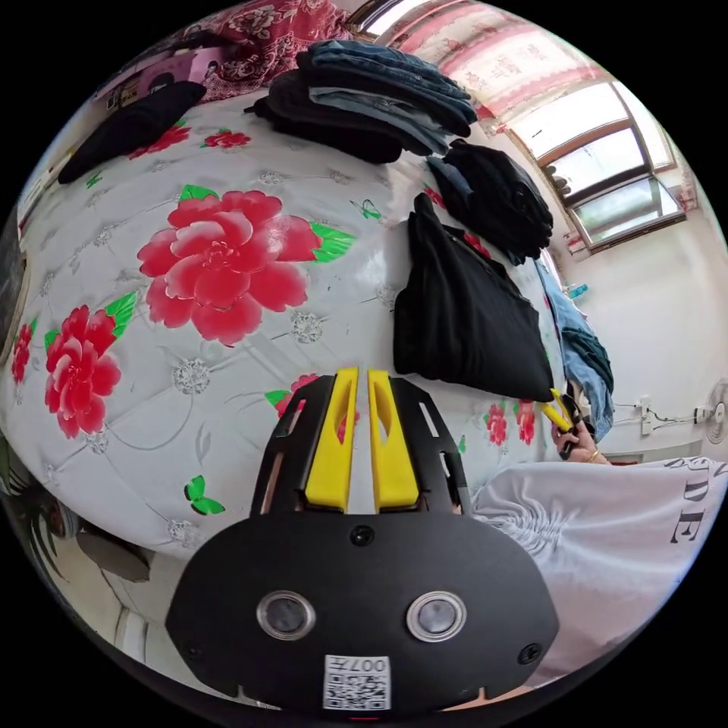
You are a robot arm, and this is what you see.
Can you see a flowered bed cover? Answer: yes
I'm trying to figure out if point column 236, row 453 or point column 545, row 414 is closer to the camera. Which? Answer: The closer one is point column 236, row 453.
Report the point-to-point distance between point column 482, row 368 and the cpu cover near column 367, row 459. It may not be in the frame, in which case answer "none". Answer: none
